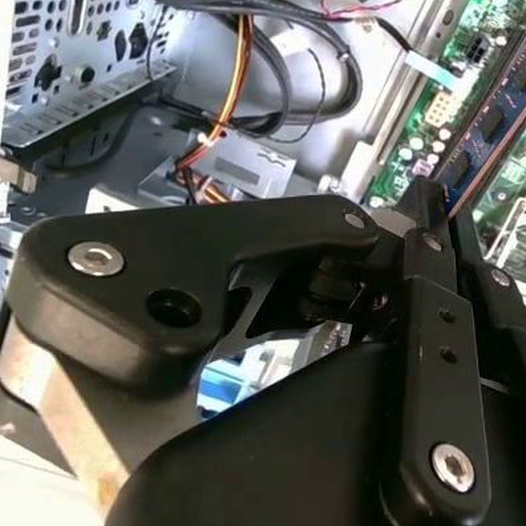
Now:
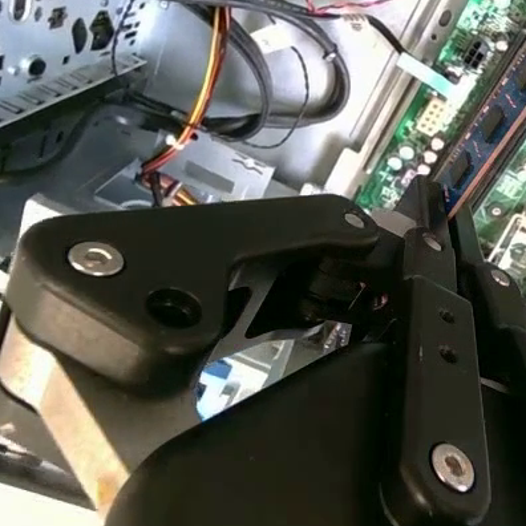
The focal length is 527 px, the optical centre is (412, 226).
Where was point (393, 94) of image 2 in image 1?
[403, 90]
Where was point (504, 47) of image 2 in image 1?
[503, 42]
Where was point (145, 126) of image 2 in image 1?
[177, 126]
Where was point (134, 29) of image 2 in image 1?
[165, 39]
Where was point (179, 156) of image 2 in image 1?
[210, 152]
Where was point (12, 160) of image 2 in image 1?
[70, 157]
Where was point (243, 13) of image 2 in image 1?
[263, 20]
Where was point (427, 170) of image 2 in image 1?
[434, 162]
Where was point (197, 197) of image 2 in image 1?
[224, 191]
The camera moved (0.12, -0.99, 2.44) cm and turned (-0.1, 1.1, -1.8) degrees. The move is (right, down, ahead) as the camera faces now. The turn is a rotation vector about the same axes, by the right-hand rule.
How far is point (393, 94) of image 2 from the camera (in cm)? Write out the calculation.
Match in image 1: (403, 90)
Lens distortion: small
With the camera's turn undone = (403, 90) rotated by (0.1, -1.1, 1.8) degrees = (397, 89)
Shift in y = 89 - 94 = -5 px, too small to triangulate
Depth by eye ≈ 30.7 cm
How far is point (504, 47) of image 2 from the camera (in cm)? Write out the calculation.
Match in image 1: (503, 42)
Lens distortion: small
With the camera's turn undone = (503, 42) rotated by (0.1, -1.1, 1.8) degrees = (498, 44)
Shift in x = 498 - 504 = -6 px, too small to triangulate
Depth by eye ≈ 27.8 cm
